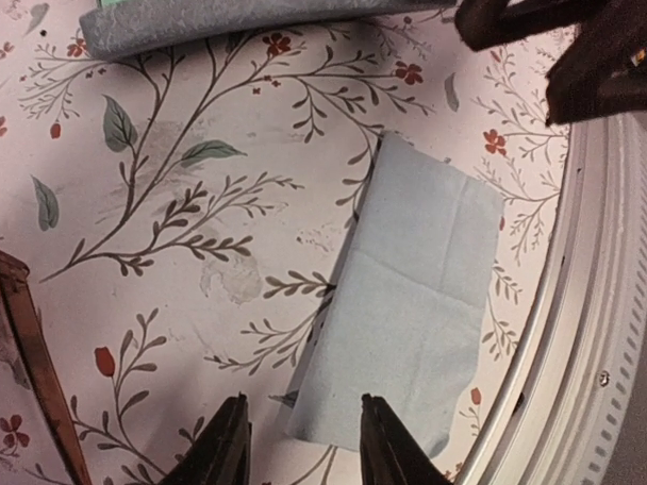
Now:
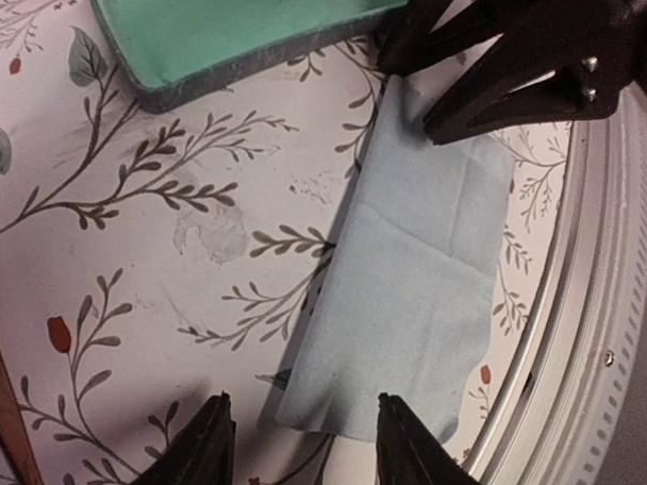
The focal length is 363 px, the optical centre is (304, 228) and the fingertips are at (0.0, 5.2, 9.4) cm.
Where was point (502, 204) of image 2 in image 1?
[492, 241]
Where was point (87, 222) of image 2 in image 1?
[127, 270]
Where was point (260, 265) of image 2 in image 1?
[272, 305]
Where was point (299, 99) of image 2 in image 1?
[304, 159]
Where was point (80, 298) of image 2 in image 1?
[122, 332]
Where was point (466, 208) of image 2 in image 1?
[456, 248]
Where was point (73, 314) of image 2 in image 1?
[117, 345]
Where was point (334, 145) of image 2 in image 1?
[335, 199]
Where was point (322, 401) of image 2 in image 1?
[325, 417]
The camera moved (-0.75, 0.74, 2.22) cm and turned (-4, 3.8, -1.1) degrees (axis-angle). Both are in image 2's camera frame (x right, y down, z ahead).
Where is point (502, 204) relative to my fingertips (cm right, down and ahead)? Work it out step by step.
Same point in image 1: (492, 241)
Lens distortion: large, but it mostly cancels out here
Without the rotation = (492, 241) rotated by (4, -3.8, 1.1) degrees = (462, 219)
Shift in x = 462 - 502 = -40 px
Pixels from centre = 462 - 304 = 158 px
Depth = (focal length * move right - pixels from centre * move ahead) / shift = (363 * (-0.75) - 158 * 2.22) / (-40) = (-272.25 - 350.76) / (-40) = -623.01 / (-40) = 15.6 cm
Right of the camera ≈ 9.5 cm
Down from the camera ≈ -1.2 cm
Offset = (right, down, depth) - fingertips = (9.5, -1.2, 15.6) - (0.0, 5.2, 9.4) = (9.5, -6.4, 6.2) cm
Would closing now pinch that exact spot? no
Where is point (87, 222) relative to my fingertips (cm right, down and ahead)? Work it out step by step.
Same point in image 1: (127, 270)
Lens distortion: too large to triangulate
Depth by eye ≈ 9.8 cm
Right of the camera ≈ -6.7 cm
Down from the camera ≈ -0.2 cm
Offset = (right, down, depth) - fingertips = (-6.7, -0.2, 9.8) - (0.0, 5.2, 9.4) = (-6.7, -5.4, 0.4) cm
Would closing now pinch that exact spot? no
